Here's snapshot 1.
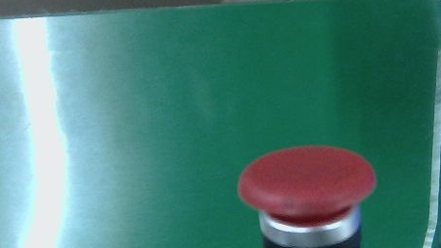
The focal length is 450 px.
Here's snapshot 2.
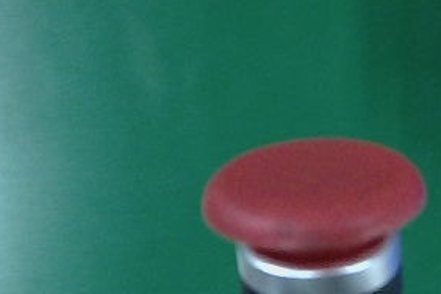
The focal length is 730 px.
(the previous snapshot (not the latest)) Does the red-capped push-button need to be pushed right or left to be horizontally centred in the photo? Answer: Left.
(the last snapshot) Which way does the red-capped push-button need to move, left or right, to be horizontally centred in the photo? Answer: Left.
